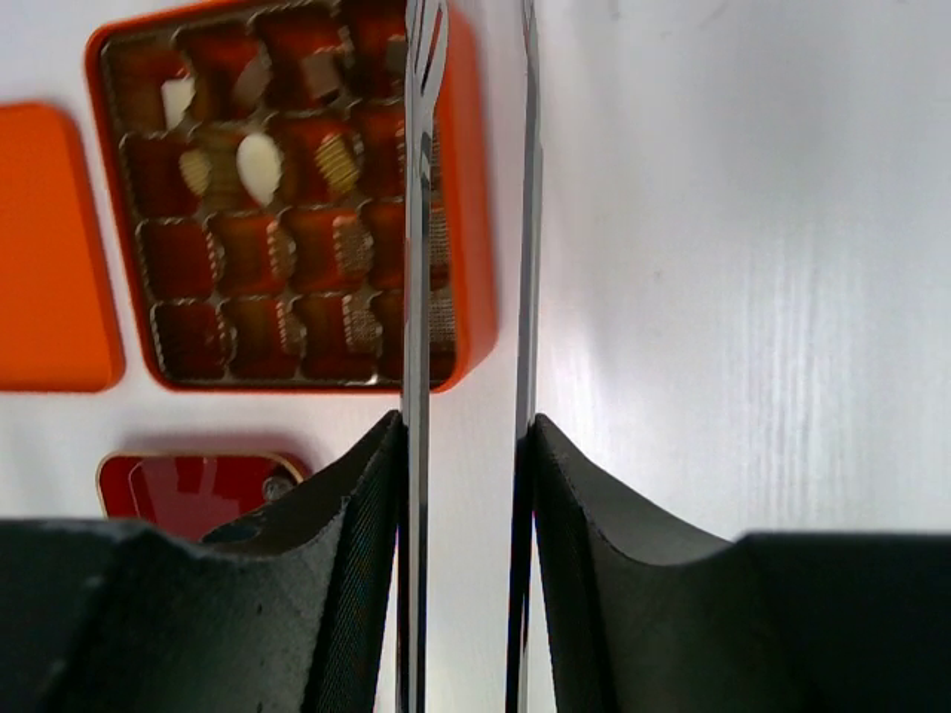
(1) how much do we shift the wrist sideways to center the fingers on the orange lid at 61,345
[A] right: 28.2 centimeters
[B] left: 28.2 centimeters
Solution: B
(2) If you want to line up with the orange compartment box at 253,118, is it a left or a right move?
[A] right
[B] left
Solution: B
(3) distance from camera to the orange compartment box at 253,118?
[A] 16.3 centimeters
[B] 87.1 centimeters
[C] 49.8 centimeters
[D] 28.5 centimeters
Solution: D
